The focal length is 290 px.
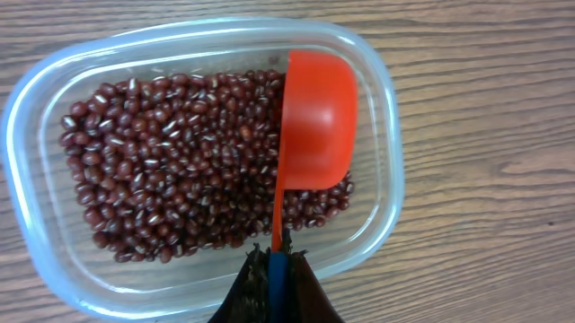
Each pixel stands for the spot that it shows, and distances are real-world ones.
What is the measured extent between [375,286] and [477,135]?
0.145m

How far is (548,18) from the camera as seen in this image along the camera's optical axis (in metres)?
0.235

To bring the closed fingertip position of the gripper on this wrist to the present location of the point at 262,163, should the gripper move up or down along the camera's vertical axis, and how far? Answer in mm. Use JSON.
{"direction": "up", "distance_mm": 33}

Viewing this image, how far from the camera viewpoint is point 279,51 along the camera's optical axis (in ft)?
0.604

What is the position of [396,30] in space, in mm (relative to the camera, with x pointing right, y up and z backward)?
(80, 94, -208)

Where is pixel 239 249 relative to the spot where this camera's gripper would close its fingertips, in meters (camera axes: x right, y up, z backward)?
(-0.031, -0.027, -0.106)

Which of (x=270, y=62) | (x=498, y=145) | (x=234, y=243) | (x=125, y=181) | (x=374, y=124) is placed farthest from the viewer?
(x=498, y=145)

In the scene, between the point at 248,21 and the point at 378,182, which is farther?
the point at 378,182

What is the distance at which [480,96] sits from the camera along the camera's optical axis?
22.9 centimetres

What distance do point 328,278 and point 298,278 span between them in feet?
0.522

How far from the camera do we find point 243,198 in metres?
0.162

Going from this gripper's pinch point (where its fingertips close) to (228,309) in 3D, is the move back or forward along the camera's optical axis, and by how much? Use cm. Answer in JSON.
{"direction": "back", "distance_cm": 3.6}

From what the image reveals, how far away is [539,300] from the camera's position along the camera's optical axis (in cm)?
26.5

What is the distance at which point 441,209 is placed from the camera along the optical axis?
0.762 ft

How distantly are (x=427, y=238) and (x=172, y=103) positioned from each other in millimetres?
212

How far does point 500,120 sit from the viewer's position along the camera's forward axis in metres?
0.235

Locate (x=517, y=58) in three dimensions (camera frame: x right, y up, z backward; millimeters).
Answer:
(187, 82, -232)

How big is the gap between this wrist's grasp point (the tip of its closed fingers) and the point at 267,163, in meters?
0.073

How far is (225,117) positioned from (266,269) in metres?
0.096

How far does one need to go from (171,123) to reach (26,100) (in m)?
0.054

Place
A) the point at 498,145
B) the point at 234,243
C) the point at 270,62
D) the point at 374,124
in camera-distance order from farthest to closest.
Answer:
the point at 498,145, the point at 374,124, the point at 270,62, the point at 234,243

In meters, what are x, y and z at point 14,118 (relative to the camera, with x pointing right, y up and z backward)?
(-0.095, 0.015, -0.102)

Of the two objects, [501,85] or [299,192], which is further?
[501,85]

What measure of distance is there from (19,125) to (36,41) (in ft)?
0.308

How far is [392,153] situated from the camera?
139 mm

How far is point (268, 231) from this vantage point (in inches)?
6.64

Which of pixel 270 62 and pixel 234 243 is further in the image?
pixel 270 62
